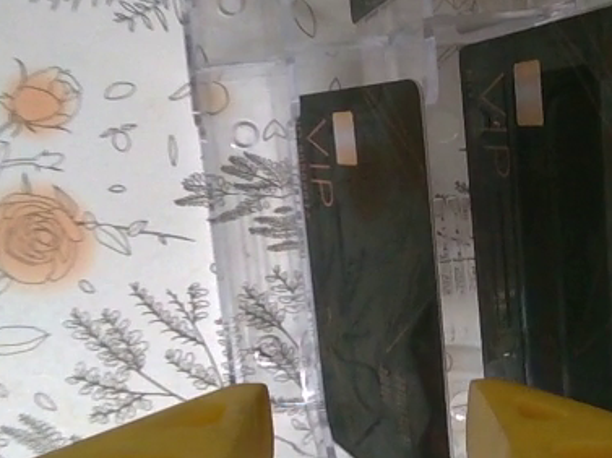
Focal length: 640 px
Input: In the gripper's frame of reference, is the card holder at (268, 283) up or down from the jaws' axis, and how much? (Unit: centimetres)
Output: down: 4cm
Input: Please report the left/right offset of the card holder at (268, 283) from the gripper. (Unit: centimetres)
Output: left: 3cm
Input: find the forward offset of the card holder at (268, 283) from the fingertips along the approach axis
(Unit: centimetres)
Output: 8cm
